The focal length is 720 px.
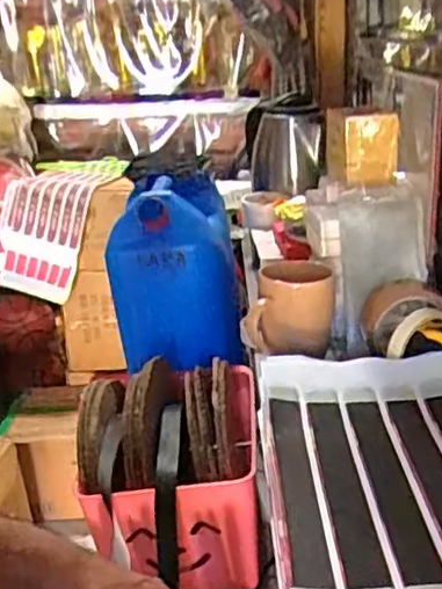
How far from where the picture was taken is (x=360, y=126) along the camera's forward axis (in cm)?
81.5

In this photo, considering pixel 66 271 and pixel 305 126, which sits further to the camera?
pixel 66 271

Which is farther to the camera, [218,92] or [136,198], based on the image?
[218,92]

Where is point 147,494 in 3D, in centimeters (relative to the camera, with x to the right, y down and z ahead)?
(-8.2, 22.4, 78.9)

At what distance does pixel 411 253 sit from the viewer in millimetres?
784

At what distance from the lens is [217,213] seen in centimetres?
118.2

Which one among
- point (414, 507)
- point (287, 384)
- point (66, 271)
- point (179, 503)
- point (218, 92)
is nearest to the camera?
point (414, 507)

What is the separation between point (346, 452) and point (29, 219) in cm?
189.1

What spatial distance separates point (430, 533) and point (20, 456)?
6.397 feet

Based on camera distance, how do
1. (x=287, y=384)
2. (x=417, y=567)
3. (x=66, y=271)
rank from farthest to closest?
(x=66, y=271) → (x=287, y=384) → (x=417, y=567)

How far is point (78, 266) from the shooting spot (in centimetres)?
234.2

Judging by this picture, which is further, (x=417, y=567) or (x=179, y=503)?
(x=179, y=503)

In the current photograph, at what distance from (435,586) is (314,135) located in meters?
0.843

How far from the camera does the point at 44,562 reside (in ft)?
1.547

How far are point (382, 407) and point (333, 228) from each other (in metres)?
0.251

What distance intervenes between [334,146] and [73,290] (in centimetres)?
168.3

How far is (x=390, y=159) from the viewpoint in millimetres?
819

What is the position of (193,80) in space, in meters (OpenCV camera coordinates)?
(-0.087, -0.724, 2.612)

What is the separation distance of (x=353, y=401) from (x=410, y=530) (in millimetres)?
165

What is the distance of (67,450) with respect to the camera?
7.272ft

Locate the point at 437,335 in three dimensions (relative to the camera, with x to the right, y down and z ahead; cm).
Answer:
(21.1, 4.0, 67.9)

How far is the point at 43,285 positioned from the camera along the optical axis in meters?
2.411

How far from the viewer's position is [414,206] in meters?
0.793
